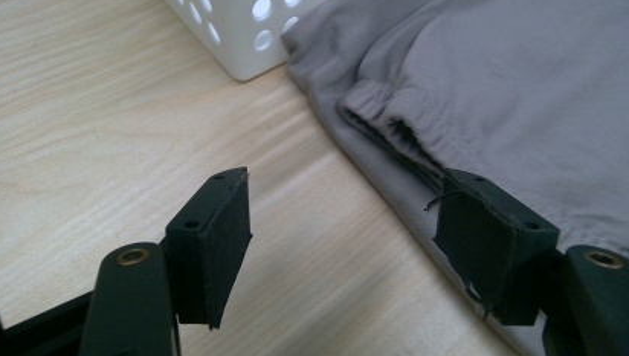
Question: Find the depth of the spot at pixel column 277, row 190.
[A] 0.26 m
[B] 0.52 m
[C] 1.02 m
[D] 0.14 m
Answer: D

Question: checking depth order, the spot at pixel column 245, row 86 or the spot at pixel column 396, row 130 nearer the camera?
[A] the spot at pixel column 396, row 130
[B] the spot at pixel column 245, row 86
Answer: A

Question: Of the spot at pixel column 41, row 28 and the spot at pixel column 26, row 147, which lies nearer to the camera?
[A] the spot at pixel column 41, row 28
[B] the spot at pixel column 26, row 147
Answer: B

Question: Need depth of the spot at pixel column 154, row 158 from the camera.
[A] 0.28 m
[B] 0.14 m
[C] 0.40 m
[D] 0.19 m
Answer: B

